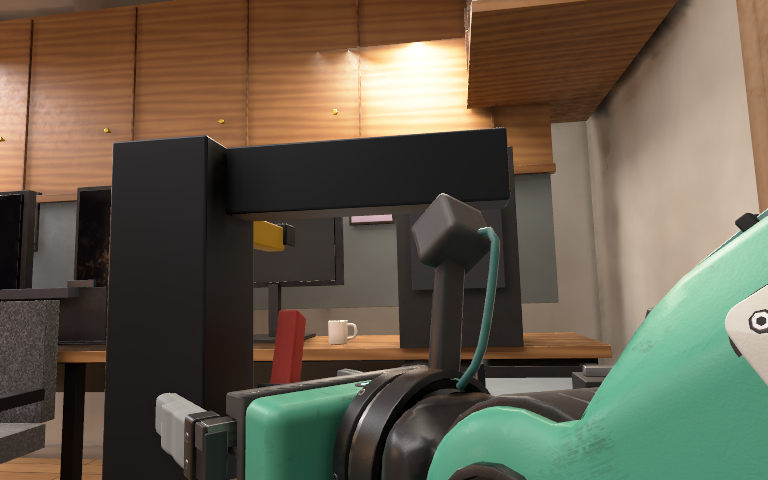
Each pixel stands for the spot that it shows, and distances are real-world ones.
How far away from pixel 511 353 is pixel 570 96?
1329mm

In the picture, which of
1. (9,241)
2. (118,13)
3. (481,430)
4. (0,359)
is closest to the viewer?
(481,430)

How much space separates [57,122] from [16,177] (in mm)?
382

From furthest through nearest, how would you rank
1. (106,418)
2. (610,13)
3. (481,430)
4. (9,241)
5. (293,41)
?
(293,41), (9,241), (610,13), (106,418), (481,430)

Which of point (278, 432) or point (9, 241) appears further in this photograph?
point (9, 241)

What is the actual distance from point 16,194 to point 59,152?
1.970ft

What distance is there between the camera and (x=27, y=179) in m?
2.751

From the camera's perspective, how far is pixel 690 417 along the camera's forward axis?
0.091m

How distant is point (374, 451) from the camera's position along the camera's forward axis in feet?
0.545

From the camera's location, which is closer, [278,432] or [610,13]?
[278,432]

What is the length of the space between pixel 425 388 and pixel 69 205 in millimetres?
3026

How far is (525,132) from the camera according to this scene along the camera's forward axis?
7.797 feet

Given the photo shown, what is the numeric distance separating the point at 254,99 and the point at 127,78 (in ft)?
2.477

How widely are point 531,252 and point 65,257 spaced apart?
2.404m

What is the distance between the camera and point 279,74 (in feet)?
8.513

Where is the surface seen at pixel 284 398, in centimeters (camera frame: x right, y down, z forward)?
(-3.9, 6.2, 19.5)

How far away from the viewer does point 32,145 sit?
2.769 m

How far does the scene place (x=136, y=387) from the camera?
1.058ft

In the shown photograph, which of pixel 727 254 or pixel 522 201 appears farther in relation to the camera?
pixel 522 201

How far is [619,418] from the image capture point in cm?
10.2

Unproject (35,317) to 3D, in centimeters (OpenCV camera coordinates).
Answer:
(-123.1, 27.4, 175.3)

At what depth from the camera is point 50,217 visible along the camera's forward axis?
2683 mm

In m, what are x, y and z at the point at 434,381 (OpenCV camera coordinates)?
(0.019, 0.053, 0.187)
